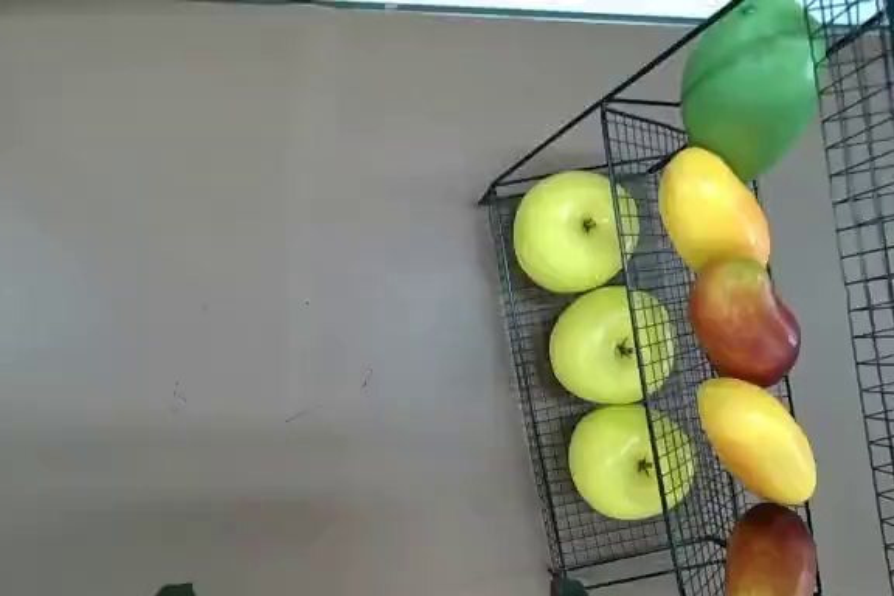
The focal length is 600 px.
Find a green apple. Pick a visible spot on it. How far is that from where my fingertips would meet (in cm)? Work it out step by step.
Where the fingertips would meet: at (378, 585), depth ≈ 15.6 cm
Green apple: at (615, 466), depth ≈ 54.0 cm
Forward = object depth − fingertip depth = 54.0 − 15.6 = 38.4 cm
Right of the fingertips ≈ 19.2 cm
Down from the fingertips ≈ 2.8 cm
Distance = √(forward² + right² + down²) = √(38.4² + 19.2² + 2.8²) = 43.0 cm
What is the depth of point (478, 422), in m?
0.63
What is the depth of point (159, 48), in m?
0.60
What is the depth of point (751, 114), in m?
0.37
